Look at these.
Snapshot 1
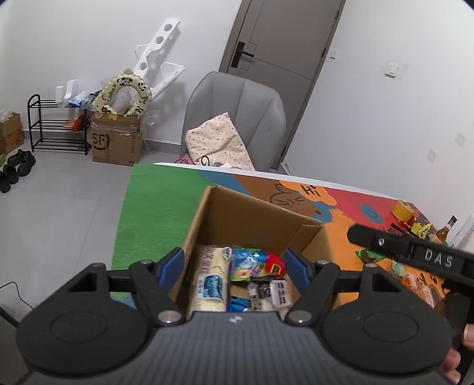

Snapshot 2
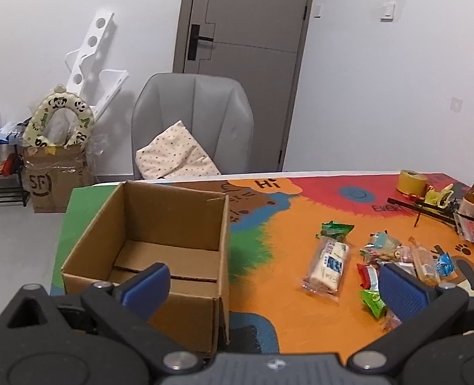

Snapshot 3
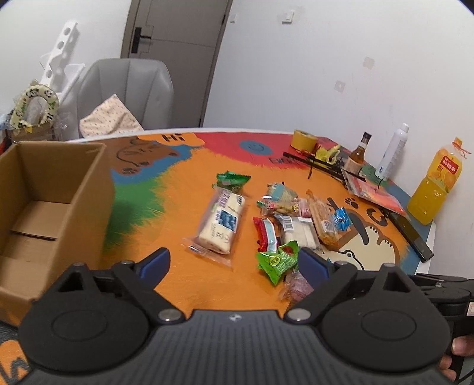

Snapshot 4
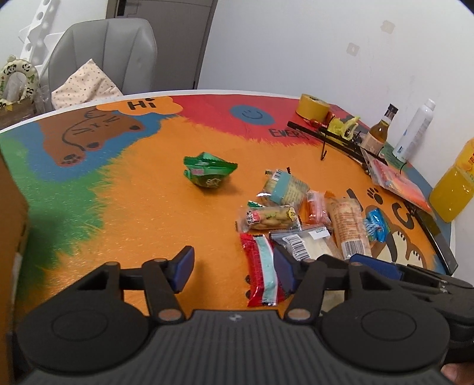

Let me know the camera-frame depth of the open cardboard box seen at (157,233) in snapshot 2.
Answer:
Around 1.6 feet.
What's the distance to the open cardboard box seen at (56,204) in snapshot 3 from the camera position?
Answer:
I'd say 0.8 feet.
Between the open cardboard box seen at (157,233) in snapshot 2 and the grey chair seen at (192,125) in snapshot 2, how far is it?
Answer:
The distance is about 2.8 feet.
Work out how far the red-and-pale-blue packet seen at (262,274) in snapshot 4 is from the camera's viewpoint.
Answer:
It's 0.6 feet away.
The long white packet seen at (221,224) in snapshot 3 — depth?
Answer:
Somewhere near 0.9 feet.
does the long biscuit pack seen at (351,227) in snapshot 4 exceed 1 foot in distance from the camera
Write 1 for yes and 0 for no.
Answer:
0
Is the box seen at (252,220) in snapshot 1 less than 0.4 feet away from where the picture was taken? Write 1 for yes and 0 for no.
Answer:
0
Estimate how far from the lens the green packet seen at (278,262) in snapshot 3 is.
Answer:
Close to 0.8 feet.
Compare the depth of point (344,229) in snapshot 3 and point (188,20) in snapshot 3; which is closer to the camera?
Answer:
That's point (344,229) in snapshot 3.
